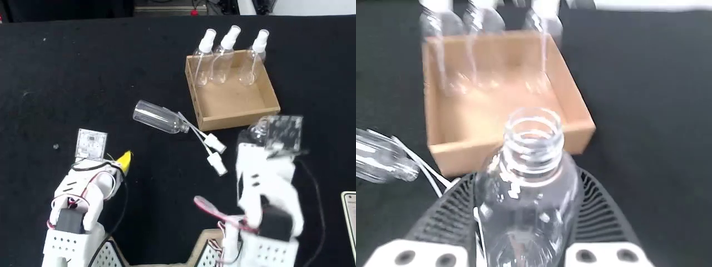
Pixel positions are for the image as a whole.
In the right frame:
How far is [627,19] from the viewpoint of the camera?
16.30 inches

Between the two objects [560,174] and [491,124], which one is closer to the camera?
[560,174]

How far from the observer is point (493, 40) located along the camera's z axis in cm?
27.1

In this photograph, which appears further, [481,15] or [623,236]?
[481,15]

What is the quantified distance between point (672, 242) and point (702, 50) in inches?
11.96

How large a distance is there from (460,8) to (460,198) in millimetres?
362

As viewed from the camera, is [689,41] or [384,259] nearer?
[384,259]

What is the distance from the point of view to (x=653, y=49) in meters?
0.379

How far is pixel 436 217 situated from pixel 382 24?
36.5 centimetres

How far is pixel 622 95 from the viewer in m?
0.325

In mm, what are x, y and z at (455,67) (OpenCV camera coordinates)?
(-87, -72, 291)

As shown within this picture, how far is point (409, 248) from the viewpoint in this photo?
0.253 feet

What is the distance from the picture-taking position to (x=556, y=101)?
1.006ft

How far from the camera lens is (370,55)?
1.066ft

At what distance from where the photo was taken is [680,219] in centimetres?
24.5

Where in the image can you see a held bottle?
(534, 136)

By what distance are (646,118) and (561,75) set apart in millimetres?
118

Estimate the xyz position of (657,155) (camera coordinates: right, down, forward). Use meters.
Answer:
(0.141, 0.027, 0.282)
